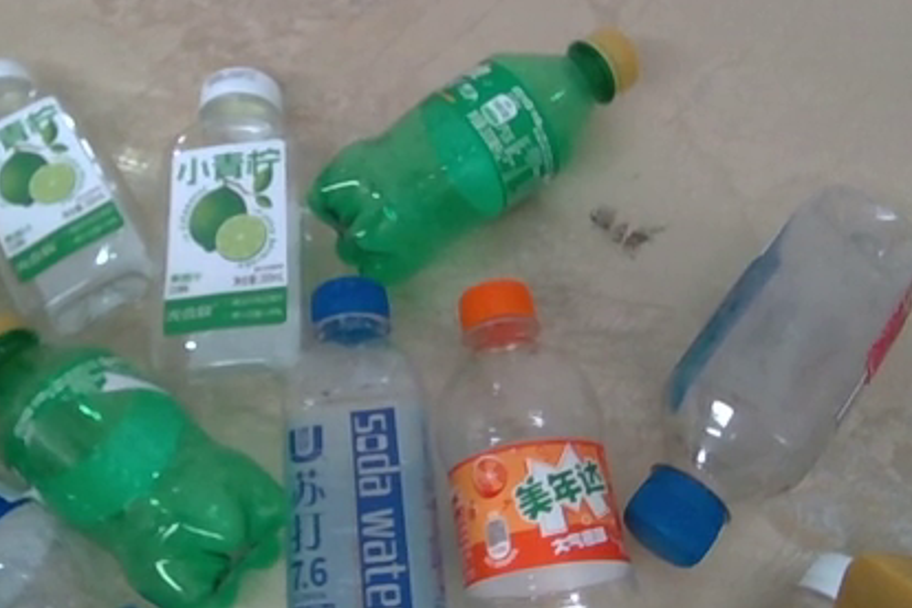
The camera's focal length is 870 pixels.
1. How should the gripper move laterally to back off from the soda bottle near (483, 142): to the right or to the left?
Left.
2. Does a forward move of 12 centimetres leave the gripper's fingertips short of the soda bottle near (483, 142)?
Yes.
